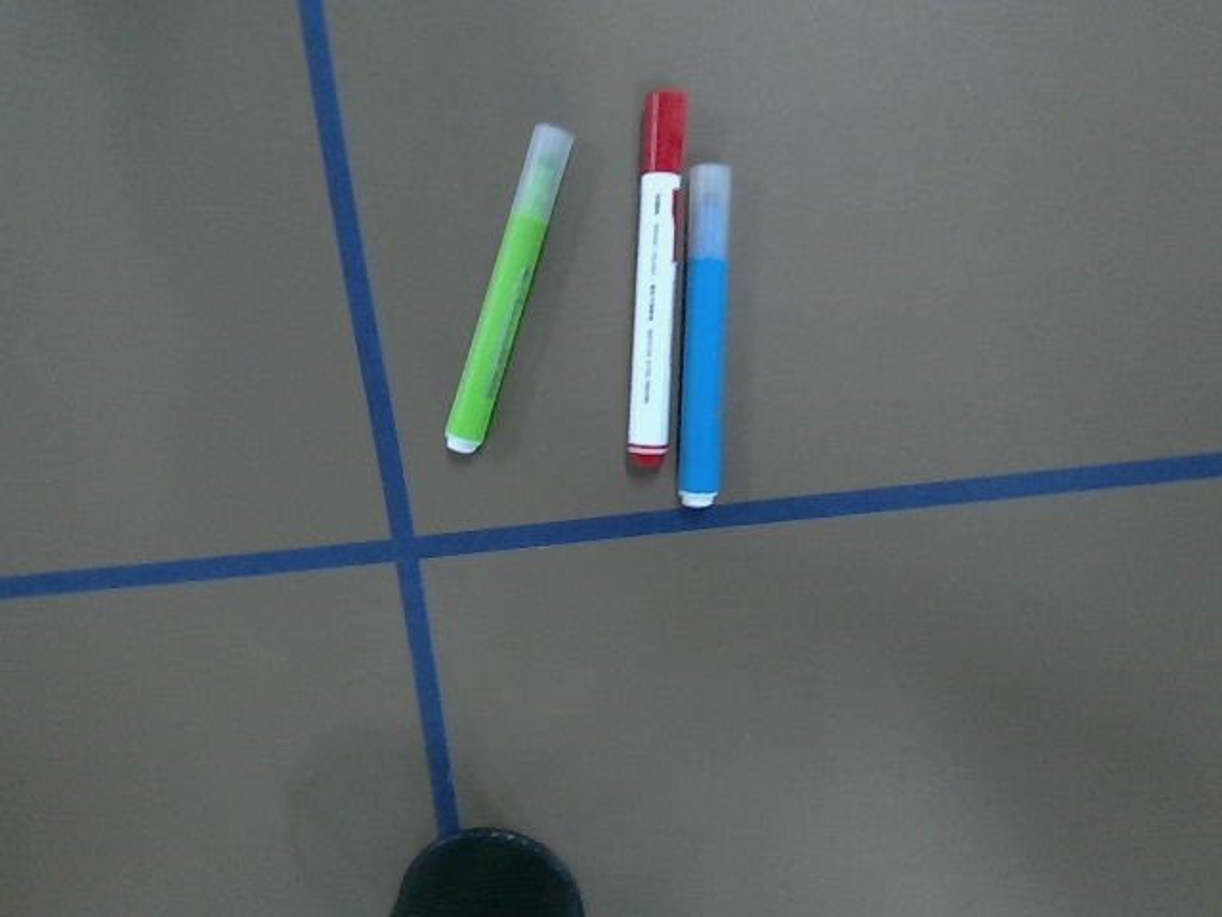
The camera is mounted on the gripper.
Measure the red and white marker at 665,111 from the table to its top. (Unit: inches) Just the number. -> 0.6
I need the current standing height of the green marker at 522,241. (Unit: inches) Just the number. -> 0.6
